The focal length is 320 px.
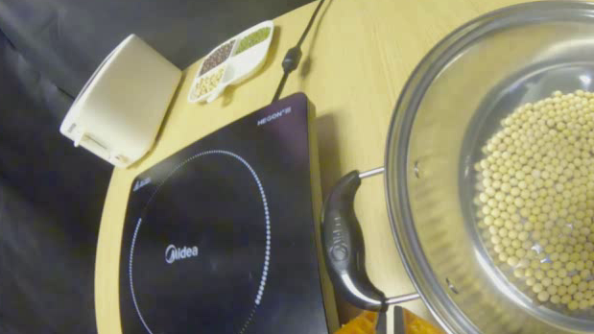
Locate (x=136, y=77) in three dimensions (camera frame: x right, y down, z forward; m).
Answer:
(-0.304, -0.181, 0.490)

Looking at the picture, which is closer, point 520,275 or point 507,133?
point 520,275

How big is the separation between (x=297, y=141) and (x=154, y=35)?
467 millimetres

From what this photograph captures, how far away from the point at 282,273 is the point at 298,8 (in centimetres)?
50.4

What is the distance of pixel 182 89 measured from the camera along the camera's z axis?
1.866 ft

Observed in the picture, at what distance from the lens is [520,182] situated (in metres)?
0.17

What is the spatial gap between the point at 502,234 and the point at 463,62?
138 mm

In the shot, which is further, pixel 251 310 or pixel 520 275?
pixel 251 310

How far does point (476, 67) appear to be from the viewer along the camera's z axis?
18.3 centimetres

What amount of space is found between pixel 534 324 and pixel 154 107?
1.984 feet

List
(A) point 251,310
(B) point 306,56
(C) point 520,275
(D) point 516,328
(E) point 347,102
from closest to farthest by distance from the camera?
(D) point 516,328, (C) point 520,275, (A) point 251,310, (E) point 347,102, (B) point 306,56

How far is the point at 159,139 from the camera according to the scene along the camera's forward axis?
1.674 ft

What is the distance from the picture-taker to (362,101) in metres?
0.29

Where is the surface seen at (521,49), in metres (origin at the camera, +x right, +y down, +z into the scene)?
(0.160, -0.107, 0.172)

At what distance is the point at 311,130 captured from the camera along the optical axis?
0.25 m

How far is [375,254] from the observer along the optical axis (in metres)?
0.21

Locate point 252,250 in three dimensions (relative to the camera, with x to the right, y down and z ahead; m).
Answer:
(-0.033, 0.064, 0.208)

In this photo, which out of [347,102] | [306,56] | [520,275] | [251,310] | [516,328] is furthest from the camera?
[306,56]

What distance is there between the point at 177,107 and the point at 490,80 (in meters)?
0.51

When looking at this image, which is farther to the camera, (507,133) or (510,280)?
(507,133)

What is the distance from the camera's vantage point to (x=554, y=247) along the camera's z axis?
0.448 ft

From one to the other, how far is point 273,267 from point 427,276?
103 millimetres

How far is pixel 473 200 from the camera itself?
18.0 centimetres
